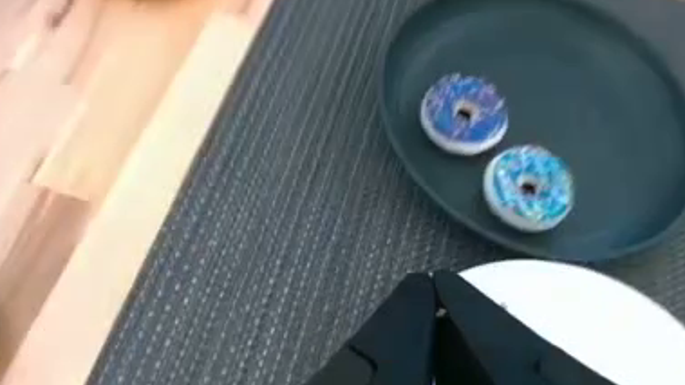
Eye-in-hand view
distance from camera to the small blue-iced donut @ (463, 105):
336 mm
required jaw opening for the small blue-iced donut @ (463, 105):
50 mm
